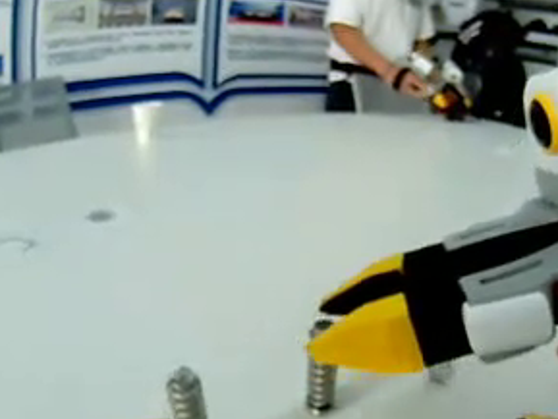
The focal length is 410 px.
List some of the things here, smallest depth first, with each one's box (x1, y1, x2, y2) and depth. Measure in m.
metal spring: [305, 319, 338, 415]; 0.205 m
black backpack: [452, 10, 527, 126]; 2.129 m

